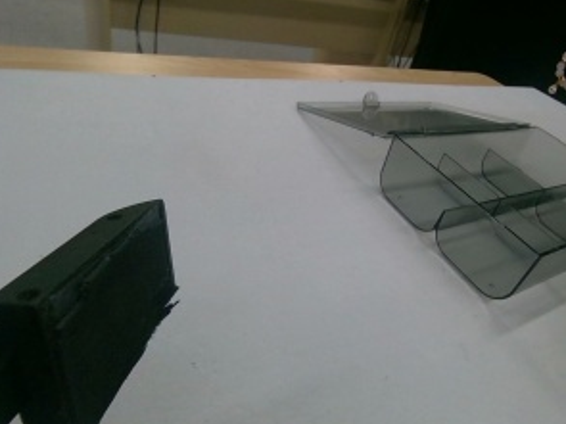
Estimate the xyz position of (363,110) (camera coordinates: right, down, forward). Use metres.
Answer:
(0.082, -0.103, 0.416)

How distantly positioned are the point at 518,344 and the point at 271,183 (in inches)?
6.88

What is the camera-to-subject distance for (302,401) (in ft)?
0.540

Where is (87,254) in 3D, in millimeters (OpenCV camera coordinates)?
(-30, 7, 69)

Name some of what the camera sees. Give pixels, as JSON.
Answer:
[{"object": "box", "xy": [501, 223]}]

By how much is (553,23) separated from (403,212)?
3.713ft

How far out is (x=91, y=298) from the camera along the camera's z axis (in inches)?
2.61

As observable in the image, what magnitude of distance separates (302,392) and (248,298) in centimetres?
5.1

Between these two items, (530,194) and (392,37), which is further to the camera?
(392,37)

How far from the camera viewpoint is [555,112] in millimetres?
568

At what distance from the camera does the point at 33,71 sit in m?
0.335

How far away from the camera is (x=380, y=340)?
194 mm

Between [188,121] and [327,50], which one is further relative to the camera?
[327,50]

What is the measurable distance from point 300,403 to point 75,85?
28.9 cm

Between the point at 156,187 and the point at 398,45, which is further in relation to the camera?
the point at 398,45

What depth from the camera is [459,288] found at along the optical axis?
0.233 meters

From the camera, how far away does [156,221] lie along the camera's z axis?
8.2 centimetres

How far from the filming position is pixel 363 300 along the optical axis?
0.212 m
